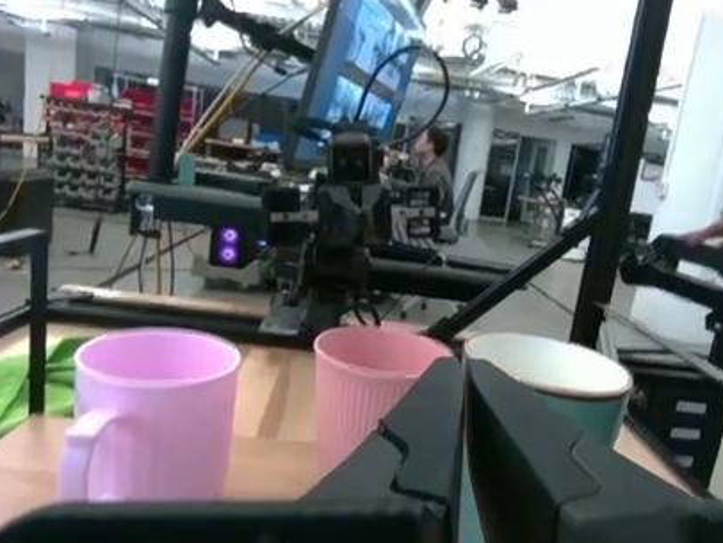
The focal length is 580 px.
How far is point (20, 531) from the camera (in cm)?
3.5
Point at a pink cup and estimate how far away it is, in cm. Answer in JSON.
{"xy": [146, 453], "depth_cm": 31.1}
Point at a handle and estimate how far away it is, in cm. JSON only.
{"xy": [91, 433], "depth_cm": 28.8}
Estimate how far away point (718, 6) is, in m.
3.871
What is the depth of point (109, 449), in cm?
30.5
